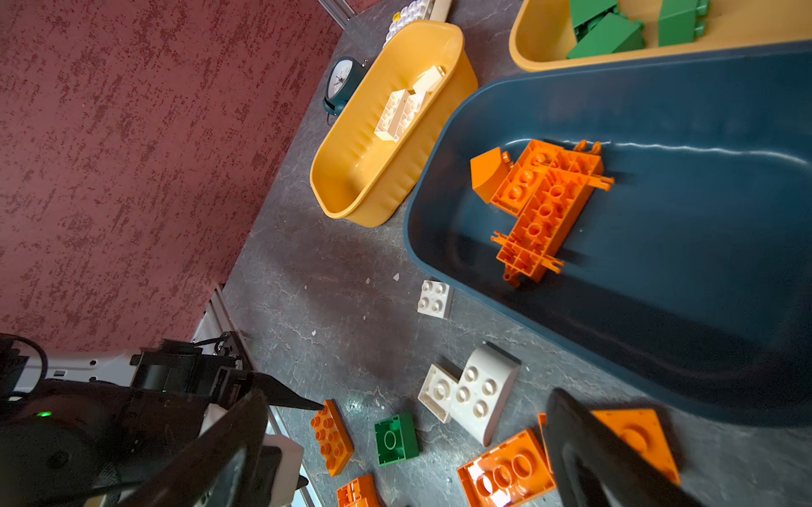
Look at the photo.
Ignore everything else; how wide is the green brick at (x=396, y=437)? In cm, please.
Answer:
approximately 3.8 cm
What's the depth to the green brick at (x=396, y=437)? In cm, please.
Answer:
approximately 24.9 cm
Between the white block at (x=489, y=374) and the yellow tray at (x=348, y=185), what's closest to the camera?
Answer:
the white block
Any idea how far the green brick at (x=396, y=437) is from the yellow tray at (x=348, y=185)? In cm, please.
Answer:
approximately 32.4 cm
